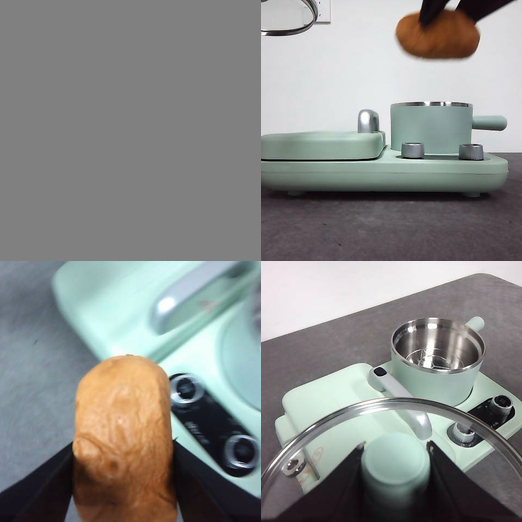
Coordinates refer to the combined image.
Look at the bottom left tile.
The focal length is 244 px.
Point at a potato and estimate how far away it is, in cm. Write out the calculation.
Position in the image: (123, 440)
Endpoints: (73, 439), (171, 437)
Size in the image = √((171 - 73)² + (439 - 437)²) = 98 px
Actual size ≈ 4.4 cm
Depth = focal length · actual size / size in the image = 244 · 4.4 / 98 = 11.0 cm
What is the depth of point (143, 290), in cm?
28.7
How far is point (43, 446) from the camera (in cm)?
32.9
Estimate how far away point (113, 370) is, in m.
0.12
